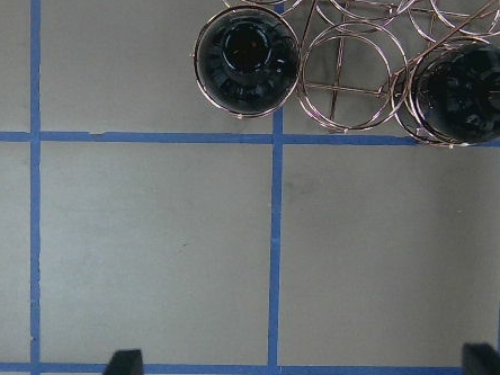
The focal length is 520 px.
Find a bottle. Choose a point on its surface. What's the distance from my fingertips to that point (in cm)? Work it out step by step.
Where the fingertips would meet: pixel (299, 357), depth ≈ 16.0 cm
Bottle: pixel (247, 59), depth ≈ 26.8 cm
Forward = object depth − fingertip depth = 26.8 − 16.0 = 10.8 cm
Right of the fingertips ≈ -2.0 cm
Down from the fingertips ≈ -11.3 cm
Straight-line distance = √(forward² + right² + down²) = √(10.8² + (-2.0)² + (-11.3)²) = 15.8 cm
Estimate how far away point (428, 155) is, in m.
0.528
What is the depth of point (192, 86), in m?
0.522
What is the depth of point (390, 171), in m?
0.528
